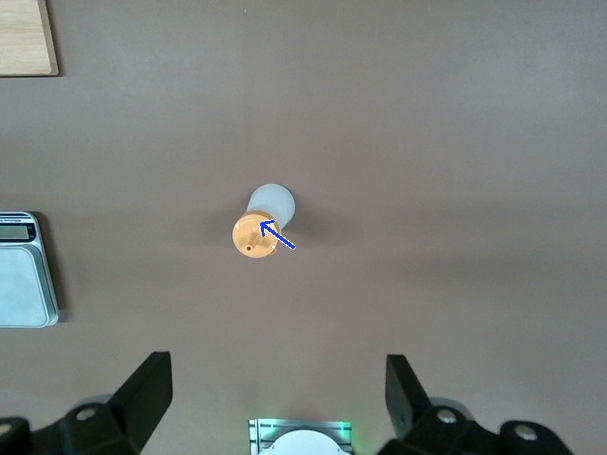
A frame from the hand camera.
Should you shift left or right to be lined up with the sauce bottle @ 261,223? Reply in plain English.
From what I can see, left.

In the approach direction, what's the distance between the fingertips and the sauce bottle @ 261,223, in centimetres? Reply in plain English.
It's 25.7cm.

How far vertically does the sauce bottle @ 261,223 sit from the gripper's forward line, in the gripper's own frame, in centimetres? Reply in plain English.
About 3.7cm up.

